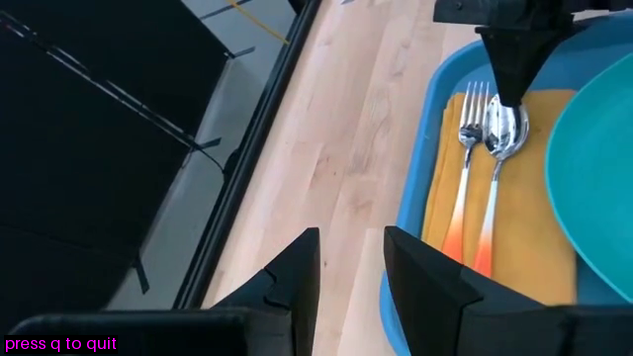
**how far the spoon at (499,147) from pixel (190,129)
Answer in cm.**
221.9 centimetres

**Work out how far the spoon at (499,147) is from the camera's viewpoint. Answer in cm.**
29.5 centimetres

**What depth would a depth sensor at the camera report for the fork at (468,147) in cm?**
31.4 centimetres

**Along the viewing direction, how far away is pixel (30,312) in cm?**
156.2 centimetres

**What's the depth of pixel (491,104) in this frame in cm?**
31.8 centimetres

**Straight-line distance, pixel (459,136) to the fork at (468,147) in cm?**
1.5 centimetres

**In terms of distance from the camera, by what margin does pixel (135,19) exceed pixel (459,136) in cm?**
161.2 centimetres

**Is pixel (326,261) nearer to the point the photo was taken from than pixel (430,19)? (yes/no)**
yes

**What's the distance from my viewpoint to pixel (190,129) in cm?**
221.5 centimetres

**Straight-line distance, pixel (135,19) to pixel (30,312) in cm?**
170.8 centimetres

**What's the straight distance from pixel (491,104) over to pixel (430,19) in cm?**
19.6 centimetres

